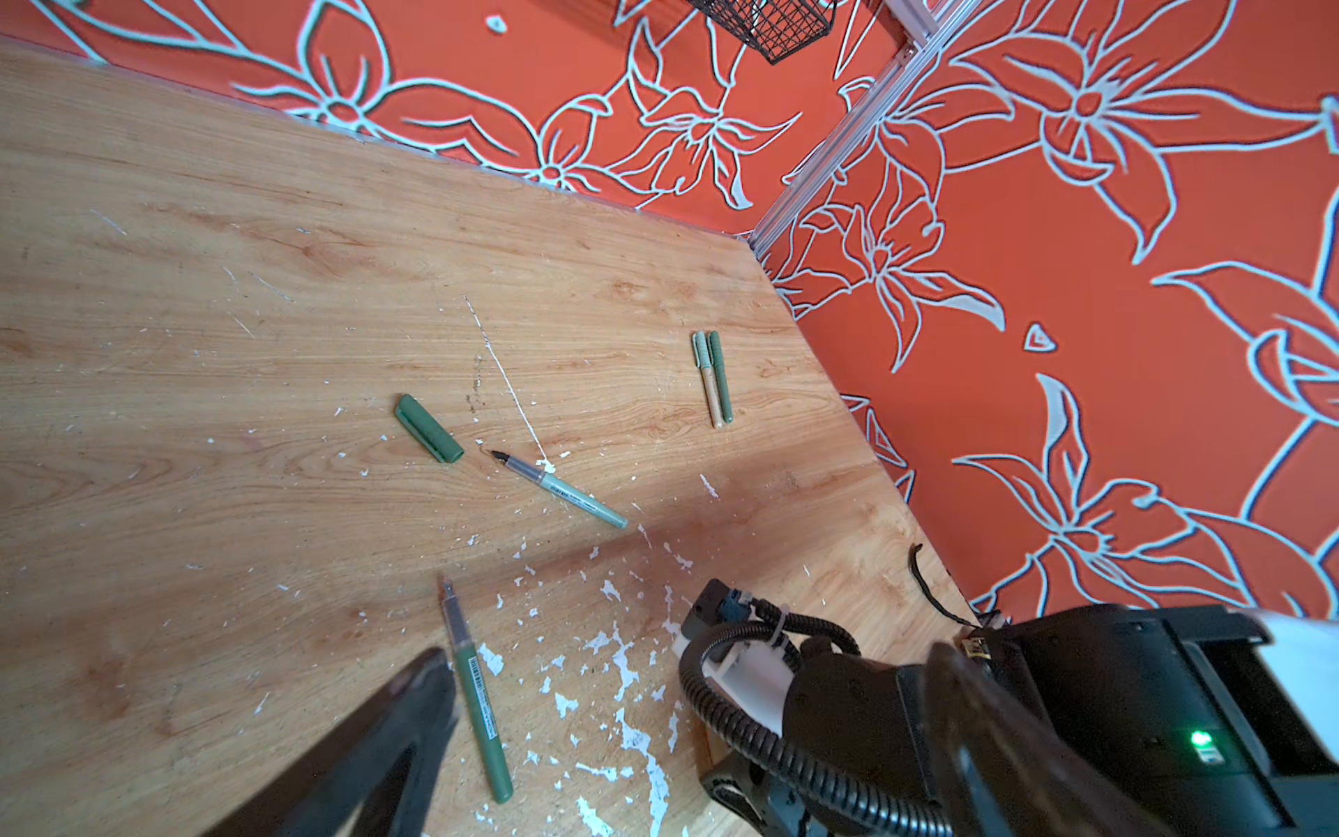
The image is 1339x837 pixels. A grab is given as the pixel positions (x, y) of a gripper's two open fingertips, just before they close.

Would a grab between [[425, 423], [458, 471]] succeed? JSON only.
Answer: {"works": false, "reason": "finger_hits_object"}

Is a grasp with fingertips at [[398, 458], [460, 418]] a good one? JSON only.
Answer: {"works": true}

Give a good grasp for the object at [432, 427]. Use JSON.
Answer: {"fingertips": [[407, 445], [446, 420]]}

